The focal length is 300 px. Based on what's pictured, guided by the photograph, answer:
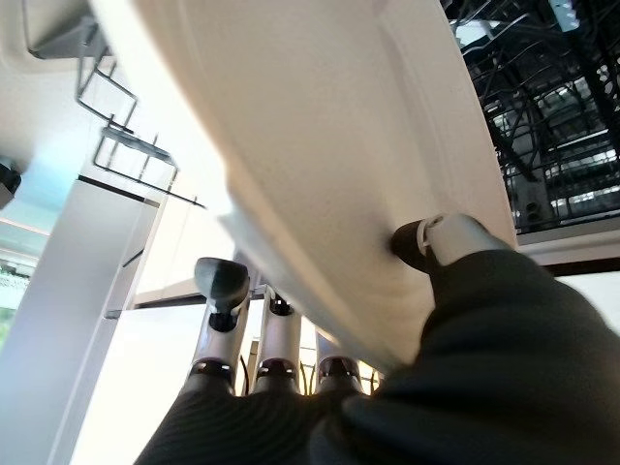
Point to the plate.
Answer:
(339, 145)

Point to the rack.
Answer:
(542, 108)

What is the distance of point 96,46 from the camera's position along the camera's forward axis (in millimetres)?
352

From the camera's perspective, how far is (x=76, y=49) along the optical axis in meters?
0.361

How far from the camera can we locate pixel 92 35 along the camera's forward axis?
1.153ft
